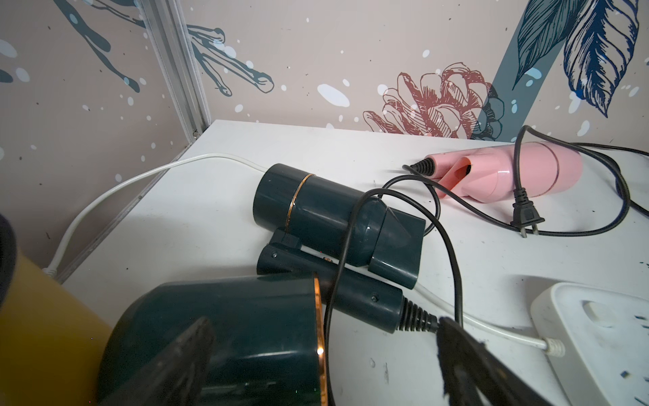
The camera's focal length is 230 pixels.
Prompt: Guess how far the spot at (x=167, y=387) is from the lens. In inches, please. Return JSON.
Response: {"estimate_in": 2.7}

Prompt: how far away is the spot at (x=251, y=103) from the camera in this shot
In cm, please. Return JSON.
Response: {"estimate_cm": 44.7}

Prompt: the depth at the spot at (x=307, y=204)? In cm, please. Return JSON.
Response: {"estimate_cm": 20.3}

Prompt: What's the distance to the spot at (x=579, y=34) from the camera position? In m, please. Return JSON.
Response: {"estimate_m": 0.353}

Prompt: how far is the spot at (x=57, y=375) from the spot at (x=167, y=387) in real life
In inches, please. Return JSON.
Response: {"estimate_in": 2.5}

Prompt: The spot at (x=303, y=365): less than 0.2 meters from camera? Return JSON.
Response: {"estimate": true}

